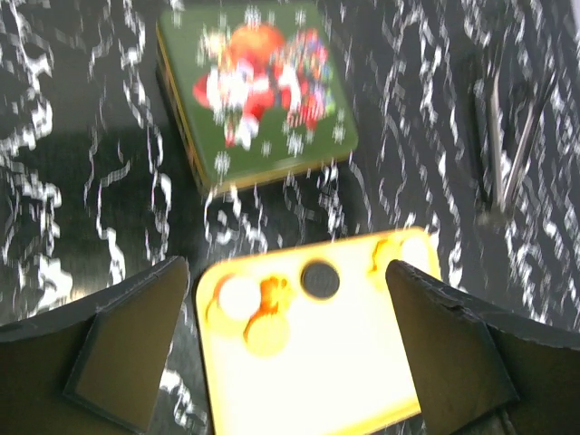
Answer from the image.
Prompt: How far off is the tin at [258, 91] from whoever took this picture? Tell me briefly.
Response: 13.3 inches from the camera.

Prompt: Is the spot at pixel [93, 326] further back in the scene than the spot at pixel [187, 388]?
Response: no

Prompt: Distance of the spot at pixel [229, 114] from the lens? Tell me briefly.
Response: Looks like 12.8 inches.

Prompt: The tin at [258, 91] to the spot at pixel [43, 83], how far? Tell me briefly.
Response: My estimate is 7.9 inches.

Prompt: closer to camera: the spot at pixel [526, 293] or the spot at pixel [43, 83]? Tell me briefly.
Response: The spot at pixel [43, 83] is the nearer one.

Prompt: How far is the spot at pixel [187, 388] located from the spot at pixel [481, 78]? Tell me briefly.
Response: Best guess: 23.2 inches.

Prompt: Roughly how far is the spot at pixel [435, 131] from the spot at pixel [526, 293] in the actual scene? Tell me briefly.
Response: Around 11.3 inches, point to point.

